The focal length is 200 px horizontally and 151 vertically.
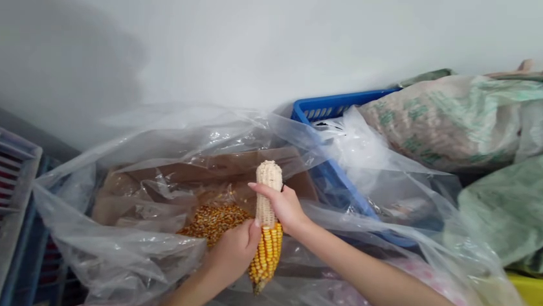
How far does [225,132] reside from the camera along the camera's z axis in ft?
1.686

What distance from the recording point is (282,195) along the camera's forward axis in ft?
1.005

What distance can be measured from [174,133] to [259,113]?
0.221 meters

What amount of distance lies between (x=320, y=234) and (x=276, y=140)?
0.301 meters

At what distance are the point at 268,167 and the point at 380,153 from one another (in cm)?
24.7

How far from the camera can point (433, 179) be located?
1.167 ft

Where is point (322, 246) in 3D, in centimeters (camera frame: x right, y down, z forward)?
(6.8, 16.5, 26.8)

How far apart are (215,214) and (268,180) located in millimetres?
407

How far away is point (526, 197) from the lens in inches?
10.83

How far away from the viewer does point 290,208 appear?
297mm

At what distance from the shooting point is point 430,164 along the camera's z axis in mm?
422

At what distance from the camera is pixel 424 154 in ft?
1.353

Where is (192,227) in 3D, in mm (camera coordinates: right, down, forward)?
(-245, 307, 636)

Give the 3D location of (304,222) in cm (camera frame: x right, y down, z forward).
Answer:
(4.6, 13.1, 28.6)

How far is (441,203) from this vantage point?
0.317 m

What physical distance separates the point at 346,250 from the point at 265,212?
126 mm

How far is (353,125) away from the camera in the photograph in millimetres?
488
